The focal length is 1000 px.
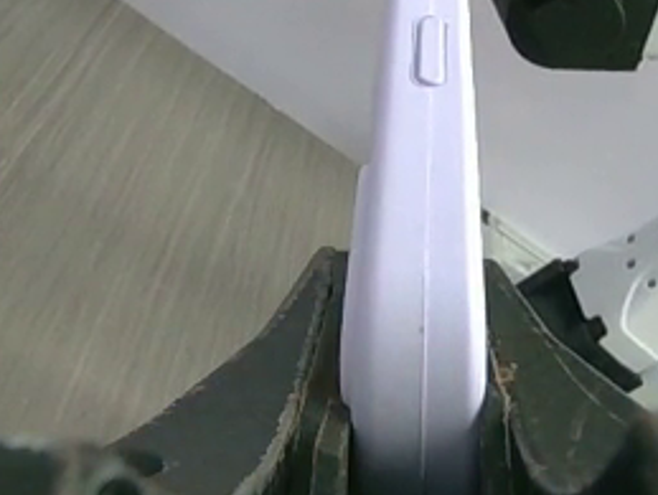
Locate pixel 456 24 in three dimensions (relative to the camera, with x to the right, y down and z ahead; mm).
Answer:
(17, -29, 128)

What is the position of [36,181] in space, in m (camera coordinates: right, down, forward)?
(-0.167, -0.039, 0.594)

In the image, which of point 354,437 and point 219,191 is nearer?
point 354,437

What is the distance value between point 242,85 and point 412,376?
0.738 m

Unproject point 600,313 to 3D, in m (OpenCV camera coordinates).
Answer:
(0.152, 0.037, 0.552)

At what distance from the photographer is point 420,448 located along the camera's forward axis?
0.087 metres

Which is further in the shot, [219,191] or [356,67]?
[356,67]

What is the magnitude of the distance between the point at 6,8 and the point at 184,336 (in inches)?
10.54

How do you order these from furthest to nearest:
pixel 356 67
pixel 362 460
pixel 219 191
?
pixel 356 67 > pixel 219 191 > pixel 362 460

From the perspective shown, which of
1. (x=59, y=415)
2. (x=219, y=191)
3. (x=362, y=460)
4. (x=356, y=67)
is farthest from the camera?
(x=356, y=67)

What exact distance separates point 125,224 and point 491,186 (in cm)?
40.3

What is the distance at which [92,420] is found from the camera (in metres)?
0.510

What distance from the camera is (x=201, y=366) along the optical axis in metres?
0.578

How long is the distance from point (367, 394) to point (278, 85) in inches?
29.92

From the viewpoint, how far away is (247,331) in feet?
2.038

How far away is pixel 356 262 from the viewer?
0.326ft

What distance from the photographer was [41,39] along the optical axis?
68.4cm

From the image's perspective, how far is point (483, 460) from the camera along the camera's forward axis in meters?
0.079

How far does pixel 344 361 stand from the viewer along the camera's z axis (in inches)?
3.85

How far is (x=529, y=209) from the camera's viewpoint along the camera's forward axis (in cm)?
91.9

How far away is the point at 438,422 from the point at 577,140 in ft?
2.680

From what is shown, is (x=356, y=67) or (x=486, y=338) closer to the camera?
(x=486, y=338)
